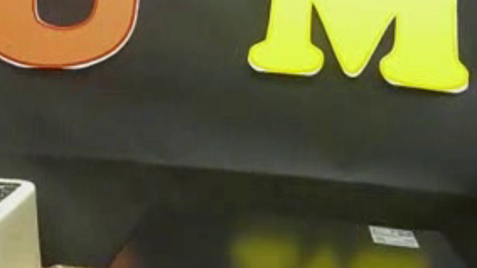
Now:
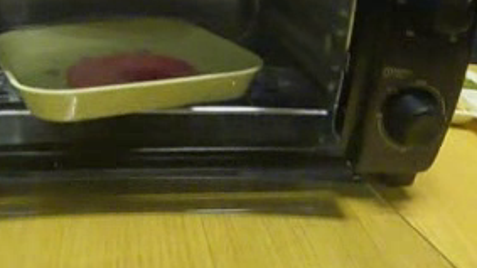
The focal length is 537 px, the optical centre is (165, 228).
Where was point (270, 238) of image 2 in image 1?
out of view
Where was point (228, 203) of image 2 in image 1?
out of view
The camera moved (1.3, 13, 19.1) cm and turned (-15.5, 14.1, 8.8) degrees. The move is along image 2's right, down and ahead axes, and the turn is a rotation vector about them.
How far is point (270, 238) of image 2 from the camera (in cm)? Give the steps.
Same point in image 1: out of view, so can't triangulate
Depth by eye ~ 26.8 cm
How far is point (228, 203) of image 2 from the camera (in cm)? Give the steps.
Same point in image 1: out of view, so can't triangulate
Depth by eye ~ 29.5 cm
